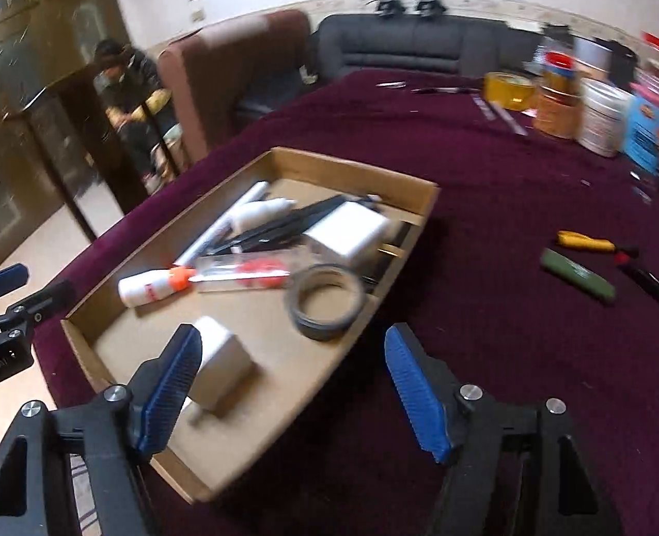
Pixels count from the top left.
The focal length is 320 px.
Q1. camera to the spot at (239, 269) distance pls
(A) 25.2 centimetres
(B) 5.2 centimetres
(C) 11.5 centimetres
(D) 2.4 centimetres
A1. (A)

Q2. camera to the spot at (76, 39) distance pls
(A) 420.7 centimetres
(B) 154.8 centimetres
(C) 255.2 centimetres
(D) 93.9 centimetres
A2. (B)

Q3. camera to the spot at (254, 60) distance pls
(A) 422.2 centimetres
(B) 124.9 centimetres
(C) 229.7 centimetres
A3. (B)

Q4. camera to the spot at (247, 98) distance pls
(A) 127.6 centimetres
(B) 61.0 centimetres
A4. (A)

